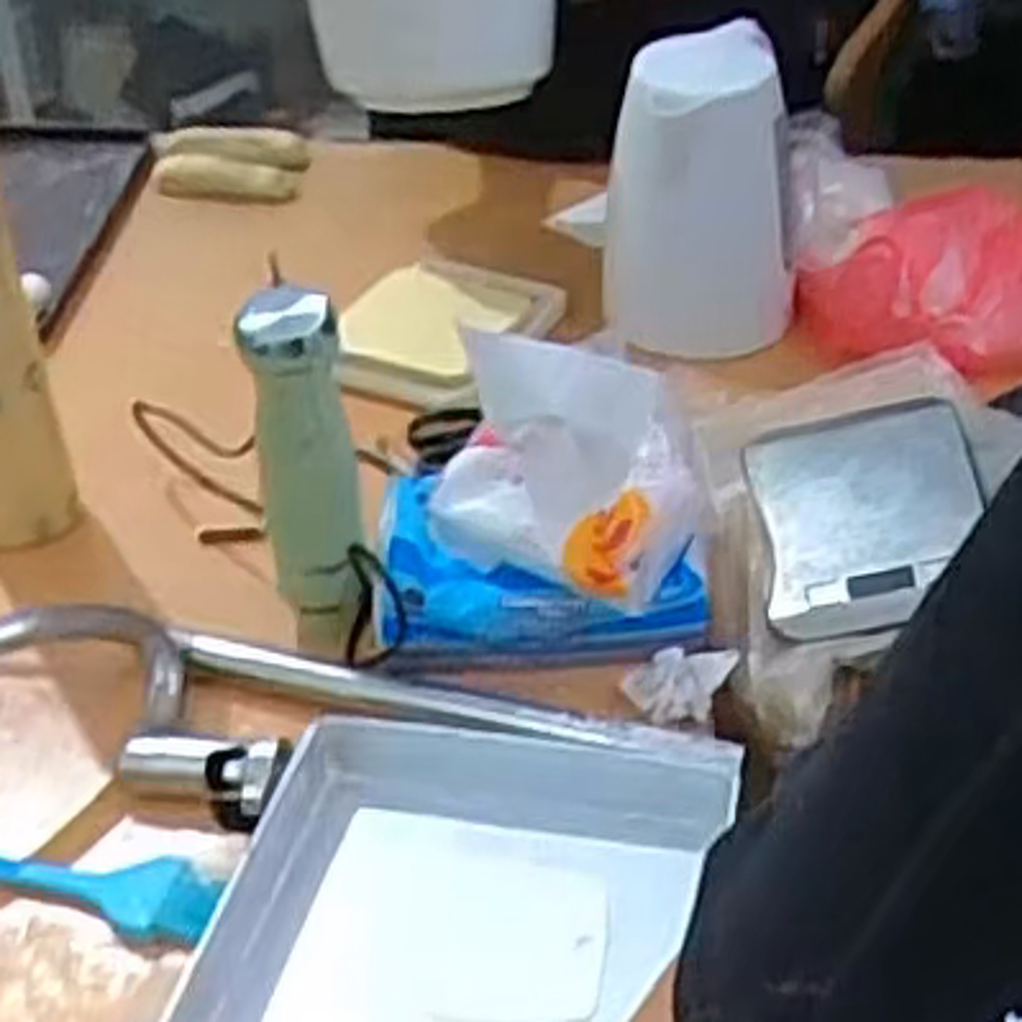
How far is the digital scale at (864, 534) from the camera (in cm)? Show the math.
Edges: (767, 542), (987, 498)
Actual span ≈ 13.8 cm
Apparent span = √((987 − 767)² + (542 − 498)²) = 224 px
Focal length ≈ 1500 px
Depth = focal length × actual span ÷ apparent span = 1500 × 13.8 ÷ 224 = 92.4 cm
